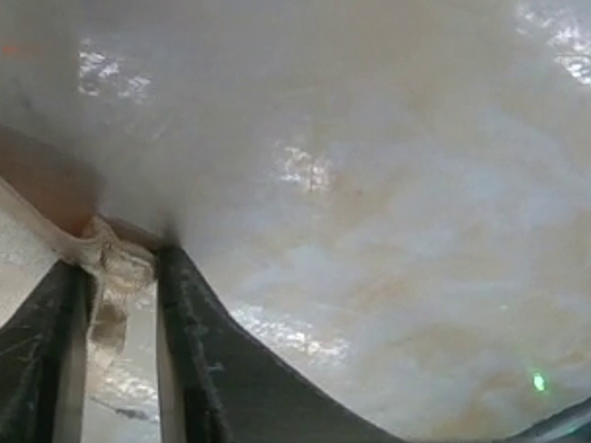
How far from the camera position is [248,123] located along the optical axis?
4.91 inches

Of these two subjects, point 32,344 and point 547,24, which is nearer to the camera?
point 32,344

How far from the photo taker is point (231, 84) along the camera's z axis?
0.388 feet

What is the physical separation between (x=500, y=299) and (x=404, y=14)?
7.5 cm

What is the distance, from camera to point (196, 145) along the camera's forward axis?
0.126m

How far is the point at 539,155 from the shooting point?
140mm

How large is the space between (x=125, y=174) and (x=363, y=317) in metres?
0.062

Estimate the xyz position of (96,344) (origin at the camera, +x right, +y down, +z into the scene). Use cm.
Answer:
(-3.8, 2.4, 16.0)

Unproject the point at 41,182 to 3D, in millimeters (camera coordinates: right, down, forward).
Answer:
(-40, -6, 127)

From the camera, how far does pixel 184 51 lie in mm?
112

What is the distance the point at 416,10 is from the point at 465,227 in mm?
49

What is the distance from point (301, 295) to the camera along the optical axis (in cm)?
16.1

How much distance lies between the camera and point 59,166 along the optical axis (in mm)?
125

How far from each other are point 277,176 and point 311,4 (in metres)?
0.033

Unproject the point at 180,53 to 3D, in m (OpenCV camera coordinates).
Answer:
(-0.016, -0.023, 0.113)

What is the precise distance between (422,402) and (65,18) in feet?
0.424

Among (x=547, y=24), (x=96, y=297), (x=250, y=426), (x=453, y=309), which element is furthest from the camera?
(x=453, y=309)

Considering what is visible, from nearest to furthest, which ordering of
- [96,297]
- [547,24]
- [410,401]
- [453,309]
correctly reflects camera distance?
[547,24] → [96,297] → [453,309] → [410,401]

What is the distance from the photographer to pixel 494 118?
13.2 cm

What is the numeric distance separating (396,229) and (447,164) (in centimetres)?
1.6

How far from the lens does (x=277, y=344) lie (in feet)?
0.568

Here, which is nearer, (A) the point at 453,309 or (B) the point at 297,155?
(B) the point at 297,155

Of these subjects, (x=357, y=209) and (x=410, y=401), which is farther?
(x=410, y=401)
